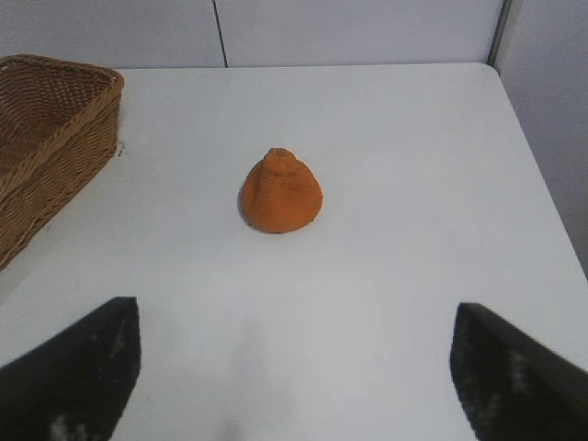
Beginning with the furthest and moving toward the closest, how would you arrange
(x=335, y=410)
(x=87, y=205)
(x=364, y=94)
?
(x=364, y=94) > (x=87, y=205) > (x=335, y=410)

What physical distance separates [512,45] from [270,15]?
32.9 cm

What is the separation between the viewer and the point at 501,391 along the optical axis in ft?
0.323

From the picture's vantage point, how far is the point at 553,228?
1.517ft

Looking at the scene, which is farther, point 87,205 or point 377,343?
point 87,205

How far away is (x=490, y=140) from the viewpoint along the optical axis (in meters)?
0.565

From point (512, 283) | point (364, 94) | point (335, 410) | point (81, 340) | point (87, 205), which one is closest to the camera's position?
point (81, 340)

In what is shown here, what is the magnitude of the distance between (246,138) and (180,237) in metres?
0.173

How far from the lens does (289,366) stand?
14.57 inches

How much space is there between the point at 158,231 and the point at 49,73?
25.2cm

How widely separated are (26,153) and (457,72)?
0.576 metres

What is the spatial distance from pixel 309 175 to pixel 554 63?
15.95 inches

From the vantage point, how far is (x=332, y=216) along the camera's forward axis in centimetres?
48.5

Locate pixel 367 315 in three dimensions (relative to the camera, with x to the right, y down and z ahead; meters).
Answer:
(0.060, 0.089, 0.399)

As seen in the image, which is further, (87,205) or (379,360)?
(87,205)

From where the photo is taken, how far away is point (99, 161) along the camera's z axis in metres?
0.541

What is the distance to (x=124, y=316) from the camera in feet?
0.358

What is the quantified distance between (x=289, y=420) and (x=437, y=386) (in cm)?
11.3

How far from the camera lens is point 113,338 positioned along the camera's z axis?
0.104 metres

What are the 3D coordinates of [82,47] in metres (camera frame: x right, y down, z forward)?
(-0.324, -0.246, 0.718)

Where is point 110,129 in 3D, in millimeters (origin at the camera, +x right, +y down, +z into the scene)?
(-210, -92, 534)

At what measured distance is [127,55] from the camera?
28.47 inches

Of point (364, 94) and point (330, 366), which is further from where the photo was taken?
point (364, 94)
